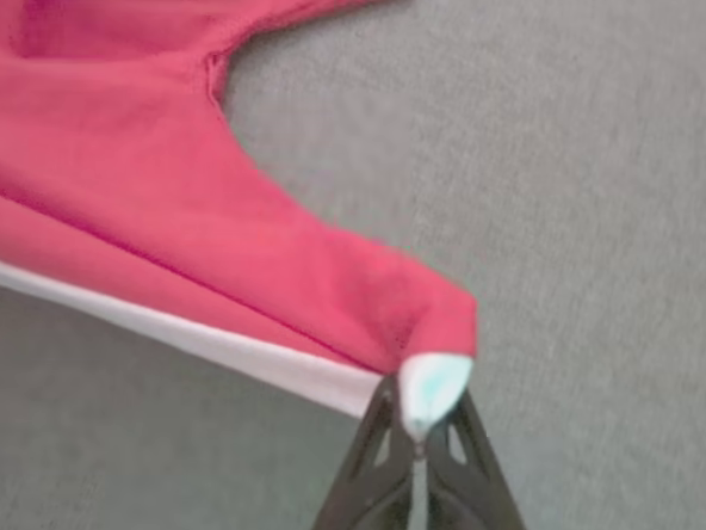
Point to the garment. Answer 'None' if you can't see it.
(42, 103)

